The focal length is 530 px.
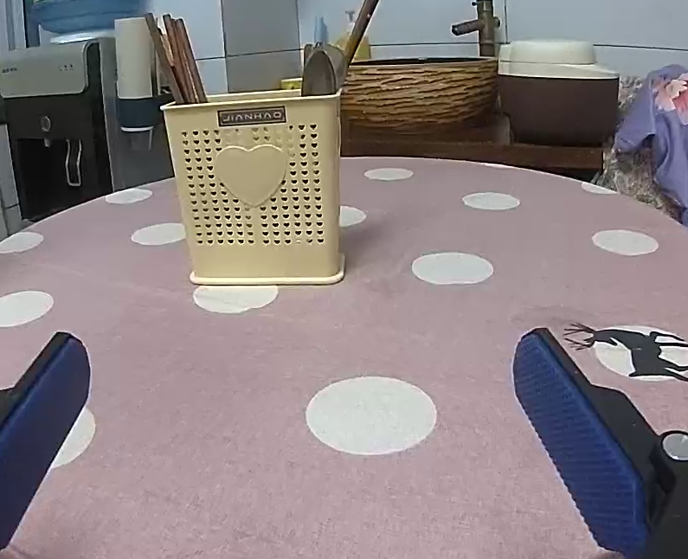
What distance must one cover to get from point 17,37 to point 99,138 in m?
0.462

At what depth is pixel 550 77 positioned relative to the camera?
2.663 ft

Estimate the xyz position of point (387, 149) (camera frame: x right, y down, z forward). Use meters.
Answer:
(0.084, -0.247, 0.994)

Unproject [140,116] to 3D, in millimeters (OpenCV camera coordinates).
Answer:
(-412, -322, 985)

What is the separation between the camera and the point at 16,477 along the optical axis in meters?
0.077

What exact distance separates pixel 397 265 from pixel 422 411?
0.665 ft

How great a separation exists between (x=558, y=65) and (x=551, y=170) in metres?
0.197

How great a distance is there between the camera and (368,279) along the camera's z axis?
1.484ft

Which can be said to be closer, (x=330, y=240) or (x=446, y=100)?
(x=330, y=240)

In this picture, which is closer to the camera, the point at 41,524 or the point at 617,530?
the point at 617,530

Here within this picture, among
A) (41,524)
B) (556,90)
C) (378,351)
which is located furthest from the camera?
(556,90)

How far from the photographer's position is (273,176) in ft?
1.337

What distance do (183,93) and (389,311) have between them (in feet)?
0.849

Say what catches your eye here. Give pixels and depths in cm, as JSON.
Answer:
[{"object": "holder", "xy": [257, 189], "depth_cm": 41.3}, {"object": "table", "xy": [214, 448], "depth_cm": 26.7}]

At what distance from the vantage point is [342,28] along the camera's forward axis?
1365 millimetres

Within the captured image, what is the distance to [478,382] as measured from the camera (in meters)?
0.312

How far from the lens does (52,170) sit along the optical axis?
108.1 cm

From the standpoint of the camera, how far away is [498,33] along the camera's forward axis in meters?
1.200
